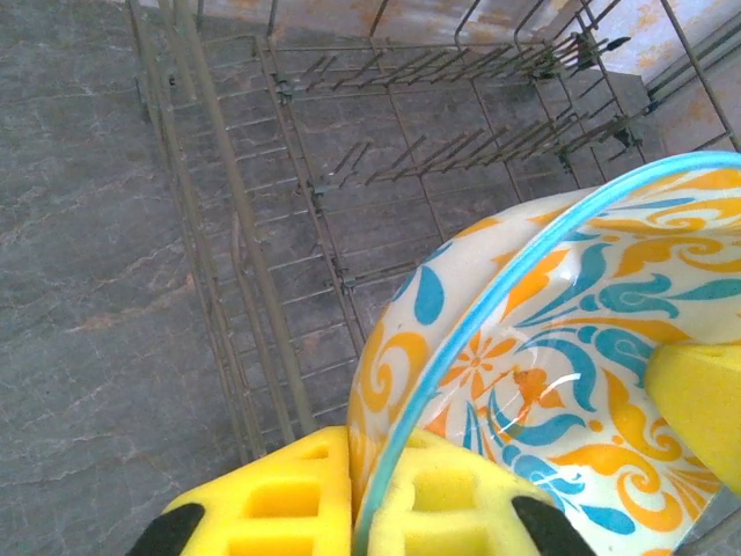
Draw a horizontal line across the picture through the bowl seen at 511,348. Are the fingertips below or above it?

below

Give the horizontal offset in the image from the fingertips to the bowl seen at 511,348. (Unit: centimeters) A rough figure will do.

right 4 cm

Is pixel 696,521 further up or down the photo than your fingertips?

down

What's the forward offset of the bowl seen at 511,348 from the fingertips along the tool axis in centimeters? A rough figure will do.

approximately 5 cm

